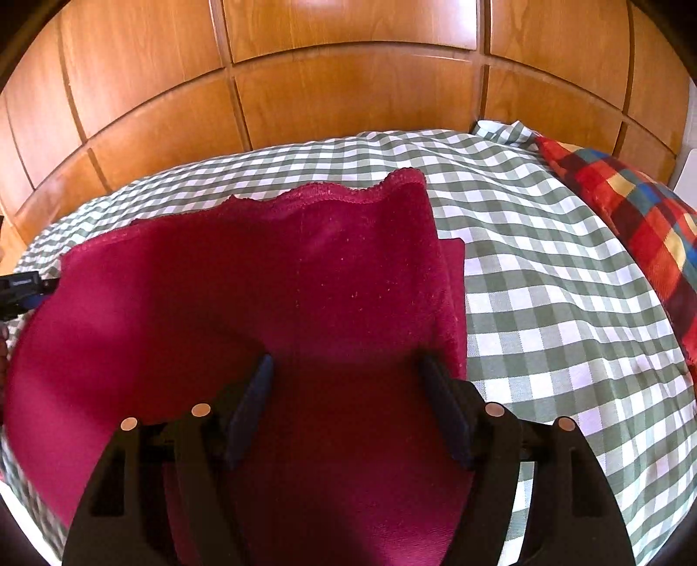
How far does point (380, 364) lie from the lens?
11.3 cm

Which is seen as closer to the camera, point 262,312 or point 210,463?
point 210,463

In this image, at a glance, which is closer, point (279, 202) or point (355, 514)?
point (355, 514)

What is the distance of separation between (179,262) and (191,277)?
1.8cm

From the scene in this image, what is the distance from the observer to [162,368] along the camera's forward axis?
115mm

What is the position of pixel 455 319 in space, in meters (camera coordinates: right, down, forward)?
(0.050, 0.014, 0.119)

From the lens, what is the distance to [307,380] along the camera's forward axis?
11.0cm

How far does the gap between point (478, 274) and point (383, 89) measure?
33.2 cm

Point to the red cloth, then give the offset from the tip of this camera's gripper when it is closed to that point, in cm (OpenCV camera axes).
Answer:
[261,296], offset (-4.5, -3.3, 0.2)

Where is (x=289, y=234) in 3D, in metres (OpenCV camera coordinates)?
(-0.033, -0.032, 0.149)

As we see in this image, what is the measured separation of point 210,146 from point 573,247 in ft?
1.748

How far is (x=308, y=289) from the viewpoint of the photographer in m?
0.133

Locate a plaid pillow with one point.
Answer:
(631, 217)

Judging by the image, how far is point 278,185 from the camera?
0.249 m

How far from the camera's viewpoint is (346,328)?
122 mm

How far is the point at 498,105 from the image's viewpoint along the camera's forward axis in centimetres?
31.3

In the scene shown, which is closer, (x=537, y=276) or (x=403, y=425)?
(x=403, y=425)

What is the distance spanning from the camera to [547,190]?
0.694 ft

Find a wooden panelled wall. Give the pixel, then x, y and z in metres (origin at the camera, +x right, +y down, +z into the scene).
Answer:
(348, 100), at (0.001, -0.287, 0.334)

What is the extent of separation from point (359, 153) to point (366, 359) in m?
0.249
